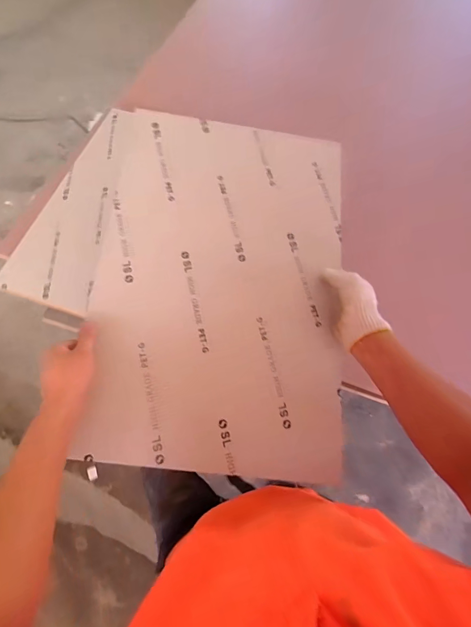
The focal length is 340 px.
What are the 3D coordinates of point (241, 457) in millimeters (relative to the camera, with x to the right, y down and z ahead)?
(8, 199, 484)

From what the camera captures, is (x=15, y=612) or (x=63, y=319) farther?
(x=63, y=319)

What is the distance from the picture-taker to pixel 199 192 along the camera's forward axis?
23.46 inches

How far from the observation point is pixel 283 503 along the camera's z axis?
0.461 m

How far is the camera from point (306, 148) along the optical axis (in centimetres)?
66.7

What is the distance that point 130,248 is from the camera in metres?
0.549

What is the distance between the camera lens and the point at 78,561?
1223 mm

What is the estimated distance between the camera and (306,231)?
0.603 m

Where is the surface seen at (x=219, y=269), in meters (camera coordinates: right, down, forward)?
(-0.027, -0.073, 0.558)

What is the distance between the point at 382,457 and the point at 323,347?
120.9 cm

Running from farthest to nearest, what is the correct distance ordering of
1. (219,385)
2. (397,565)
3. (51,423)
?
1. (219,385)
2. (51,423)
3. (397,565)

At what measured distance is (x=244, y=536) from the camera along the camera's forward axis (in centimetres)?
39.6

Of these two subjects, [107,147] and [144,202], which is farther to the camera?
[107,147]

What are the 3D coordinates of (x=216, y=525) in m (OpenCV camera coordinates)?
(-0.027, 0.282, 0.464)

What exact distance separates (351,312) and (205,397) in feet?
0.802

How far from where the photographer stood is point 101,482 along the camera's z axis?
130.4 centimetres

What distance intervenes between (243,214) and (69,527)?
4.255 ft

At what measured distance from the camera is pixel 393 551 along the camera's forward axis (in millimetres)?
291

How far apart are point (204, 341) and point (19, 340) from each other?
133.8 centimetres

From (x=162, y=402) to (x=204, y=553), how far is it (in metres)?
0.187

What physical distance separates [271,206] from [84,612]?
145.7cm

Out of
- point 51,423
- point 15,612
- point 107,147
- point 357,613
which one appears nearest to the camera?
point 357,613

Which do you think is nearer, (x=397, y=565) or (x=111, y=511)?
(x=397, y=565)
